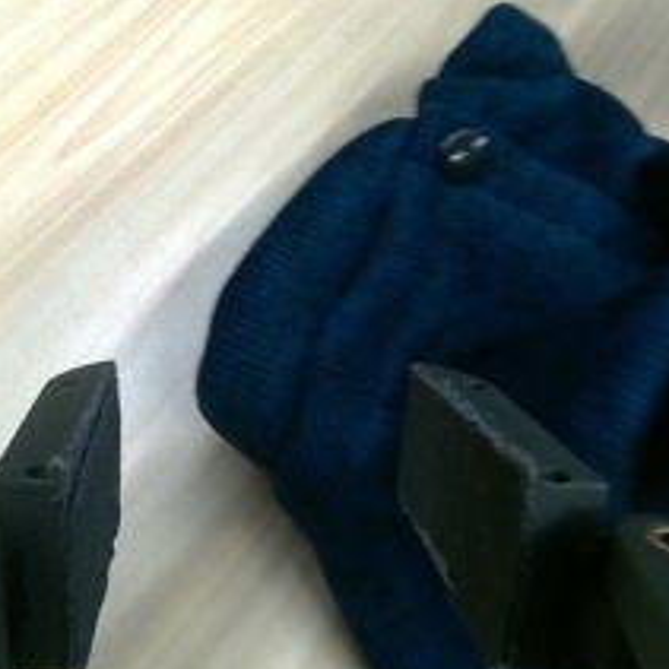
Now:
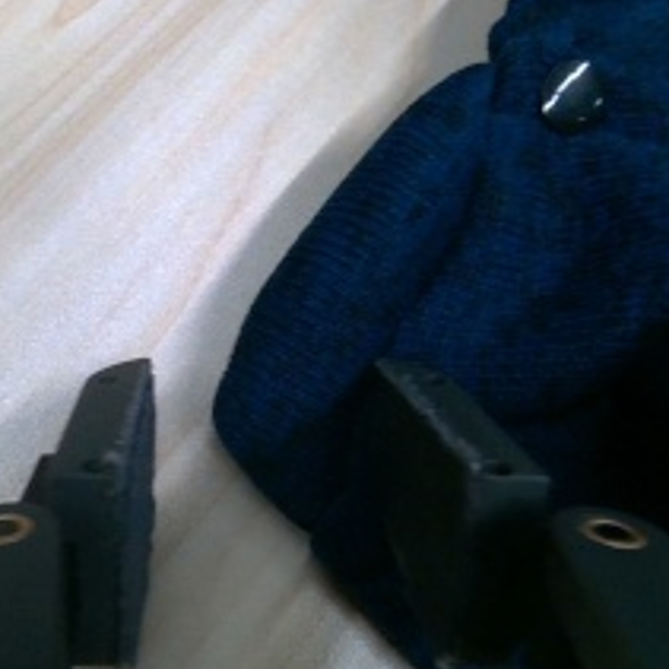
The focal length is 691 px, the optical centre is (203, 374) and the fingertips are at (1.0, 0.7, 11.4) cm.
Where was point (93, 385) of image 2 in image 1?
[52, 388]
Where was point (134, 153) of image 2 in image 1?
[109, 248]
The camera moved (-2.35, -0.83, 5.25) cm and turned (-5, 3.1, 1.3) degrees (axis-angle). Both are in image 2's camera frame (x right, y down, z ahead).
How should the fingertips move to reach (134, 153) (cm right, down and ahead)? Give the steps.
In image 1: (109, 248)
Lens distortion: small
Without the rotation = (109, 248) rotated by (5, -3.1, -1.3) degrees = (65, 186)
Parallax in x = 65 − 134 = -69 px
Pixels from centre = 65 − 203 = -138 px
Depth = (focal length × move right − pixels from centre × move ahead) / parallax = (691 × (-2.35) − (-138) × 5.25) / (-69) = (-1623.85 − (-724.5)) / (-69) = -899.35 / (-69) = 13.0 cm
Right of the camera = (x − centre x) × depth / focal length = (134 − 203) × 13.0 / 691 = -1.3 cm
Down from the camera = (y − centre y) × depth / focal length = (153 − 374) × 13.0 / 691 = -4.2 cm
Offset = (right, down, depth) − fingertips = (-1.3, -4.2, 13.0) − (1.0, 0.7, 11.4) = (-2.3, -4.9, 1.6) cm
Between the fingers? no
